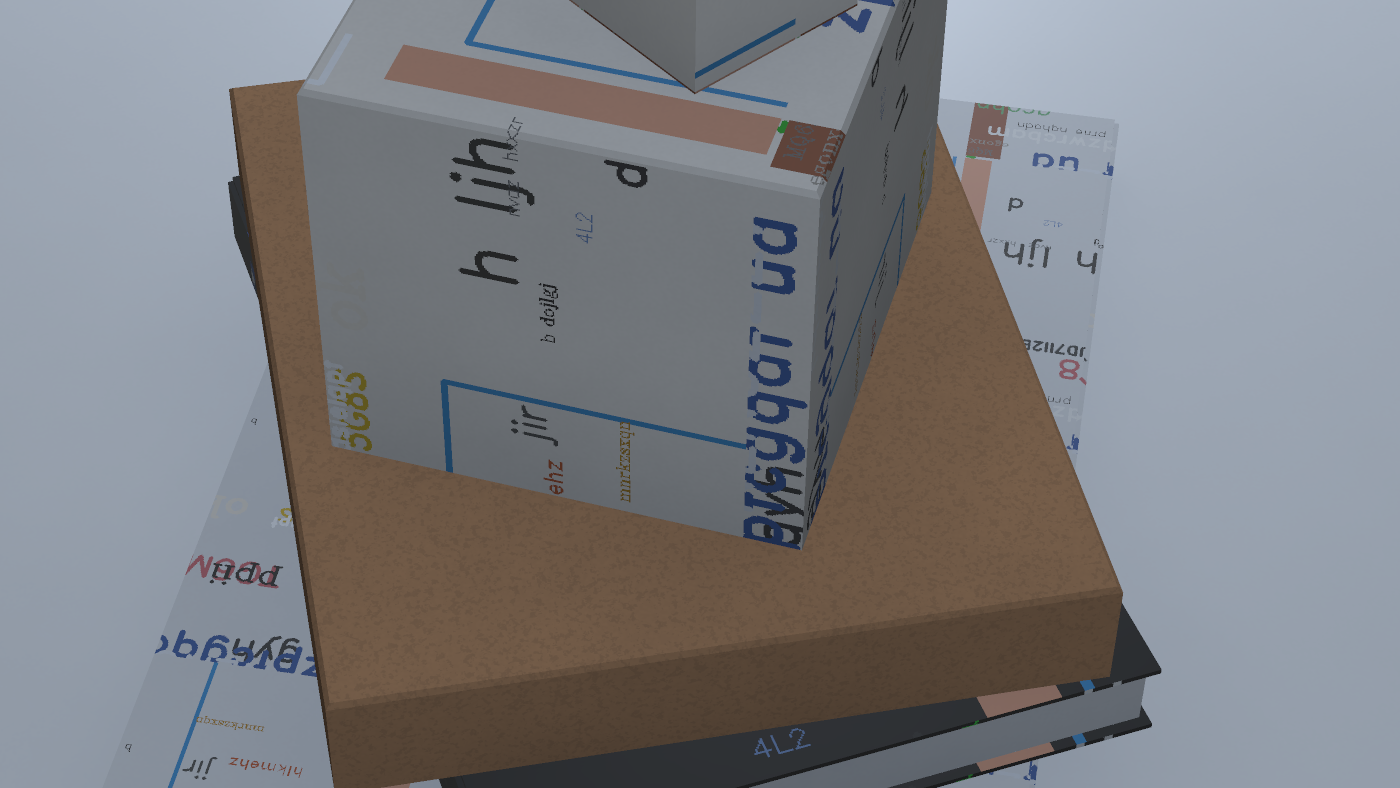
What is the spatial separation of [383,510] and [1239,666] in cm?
15.9

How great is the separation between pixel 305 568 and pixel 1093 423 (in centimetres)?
17.3

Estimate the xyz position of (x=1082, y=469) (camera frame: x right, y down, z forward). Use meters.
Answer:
(0.073, 0.014, 0.606)

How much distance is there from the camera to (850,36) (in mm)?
490

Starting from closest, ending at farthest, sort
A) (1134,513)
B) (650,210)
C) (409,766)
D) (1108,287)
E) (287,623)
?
(650,210) → (409,766) → (287,623) → (1134,513) → (1108,287)

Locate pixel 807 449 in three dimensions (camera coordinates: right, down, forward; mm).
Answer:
(17, 9, 502)

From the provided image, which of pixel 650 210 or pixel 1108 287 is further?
pixel 1108 287

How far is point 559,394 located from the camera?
1.670 ft

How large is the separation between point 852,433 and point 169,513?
0.138m

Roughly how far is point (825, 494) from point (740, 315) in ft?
0.176

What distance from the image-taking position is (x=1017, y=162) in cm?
64.7

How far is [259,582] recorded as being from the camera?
0.564 metres

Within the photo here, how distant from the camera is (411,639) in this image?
0.505 metres

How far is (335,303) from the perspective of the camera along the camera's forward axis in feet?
1.670

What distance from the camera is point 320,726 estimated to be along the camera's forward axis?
54.1 cm

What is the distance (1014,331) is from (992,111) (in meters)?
0.112

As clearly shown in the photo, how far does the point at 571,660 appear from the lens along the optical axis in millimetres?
502

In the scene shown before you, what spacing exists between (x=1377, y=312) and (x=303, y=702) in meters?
0.234

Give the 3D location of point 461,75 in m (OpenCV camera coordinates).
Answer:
(-0.036, -0.048, 0.482)

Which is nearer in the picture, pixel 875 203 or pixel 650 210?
pixel 650 210

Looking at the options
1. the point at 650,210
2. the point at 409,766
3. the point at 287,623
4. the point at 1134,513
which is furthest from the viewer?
the point at 1134,513

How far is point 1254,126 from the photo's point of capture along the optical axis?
678 millimetres

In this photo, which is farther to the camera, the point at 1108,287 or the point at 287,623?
the point at 1108,287
